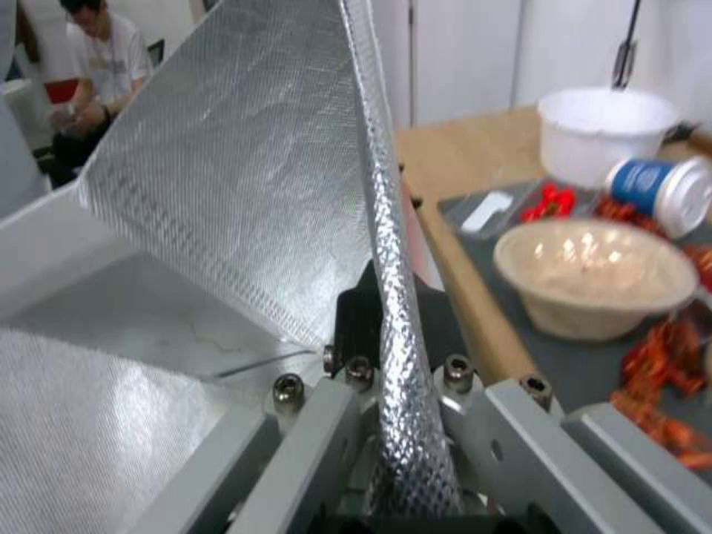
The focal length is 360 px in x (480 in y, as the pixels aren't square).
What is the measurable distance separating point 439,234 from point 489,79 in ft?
2.973

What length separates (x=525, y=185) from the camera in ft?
2.185

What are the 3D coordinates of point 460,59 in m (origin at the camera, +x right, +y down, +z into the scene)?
(0.357, -0.550, 1.265)

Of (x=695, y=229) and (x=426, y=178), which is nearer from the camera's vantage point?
(x=695, y=229)

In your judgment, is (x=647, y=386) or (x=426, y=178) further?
(x=426, y=178)

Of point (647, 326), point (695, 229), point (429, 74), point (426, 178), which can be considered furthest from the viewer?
point (429, 74)

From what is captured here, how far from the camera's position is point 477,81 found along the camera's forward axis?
1300 millimetres

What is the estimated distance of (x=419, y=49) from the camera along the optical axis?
48.70 inches

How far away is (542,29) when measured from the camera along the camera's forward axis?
1.186m

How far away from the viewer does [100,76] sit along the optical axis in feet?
5.722

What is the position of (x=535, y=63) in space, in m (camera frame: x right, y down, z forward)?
(0.614, -0.532, 1.245)

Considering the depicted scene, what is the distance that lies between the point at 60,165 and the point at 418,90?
145.8cm

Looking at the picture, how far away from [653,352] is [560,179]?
1.203 feet

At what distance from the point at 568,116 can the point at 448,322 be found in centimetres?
80.1

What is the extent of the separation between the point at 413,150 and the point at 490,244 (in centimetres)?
34.2

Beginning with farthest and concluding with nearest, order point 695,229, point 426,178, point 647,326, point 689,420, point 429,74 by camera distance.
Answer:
point 429,74 > point 426,178 > point 695,229 > point 647,326 > point 689,420

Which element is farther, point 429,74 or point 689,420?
point 429,74

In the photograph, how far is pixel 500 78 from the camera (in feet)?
4.288

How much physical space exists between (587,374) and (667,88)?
0.742 m

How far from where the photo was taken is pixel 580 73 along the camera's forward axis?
1061 mm

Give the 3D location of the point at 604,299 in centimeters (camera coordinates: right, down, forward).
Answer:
(28.9, 2.7, 42.3)

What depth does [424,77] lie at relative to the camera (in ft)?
4.186

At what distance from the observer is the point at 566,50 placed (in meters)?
1.099
